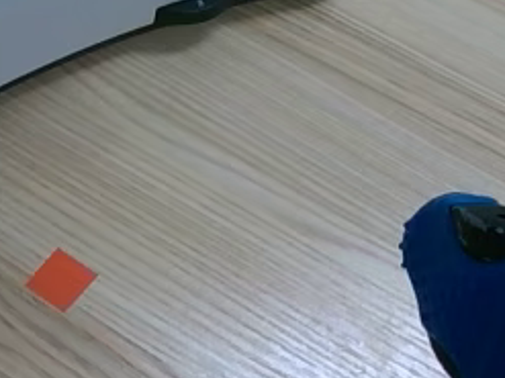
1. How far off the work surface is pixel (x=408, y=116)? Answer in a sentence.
Relative to the work surface, the height of pixel (x=408, y=116) is 0 millimeters.
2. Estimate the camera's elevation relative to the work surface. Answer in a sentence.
The lens's height over the work surface is 281 millimeters.
